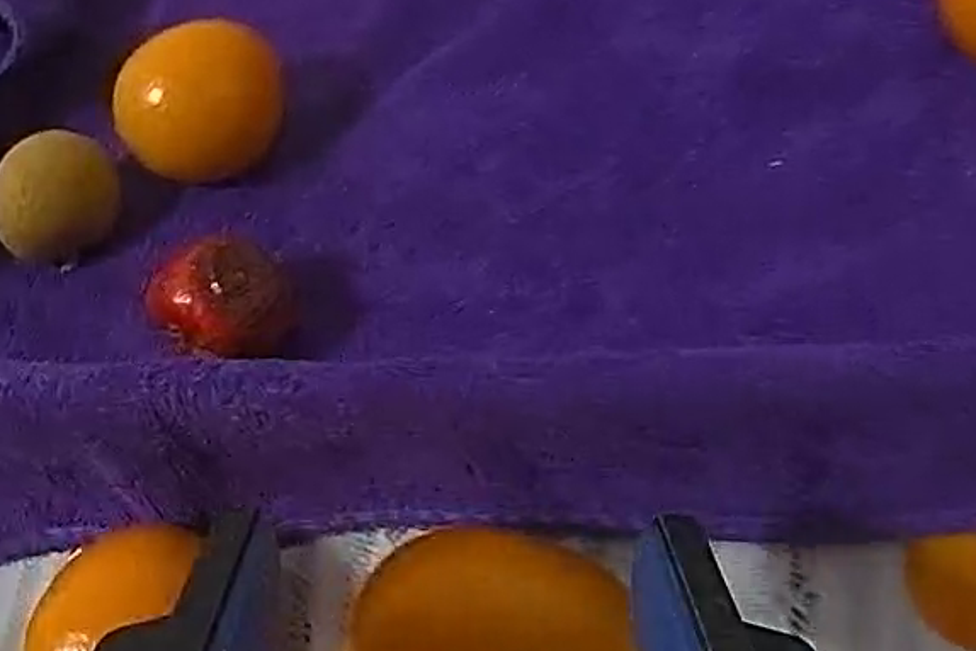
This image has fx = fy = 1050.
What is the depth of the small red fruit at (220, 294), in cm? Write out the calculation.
True size ≈ 2.4 cm
Endpoints: (165, 261), (286, 334)
Size in the image = √((286 - 165)² + (334 - 261)²) = 141 px
Depth = focal length · true size / size in the image = 1050 · 2.4 / 141 = 17.9 cm
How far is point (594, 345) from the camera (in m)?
0.171
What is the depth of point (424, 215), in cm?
19.5
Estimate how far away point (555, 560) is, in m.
0.131
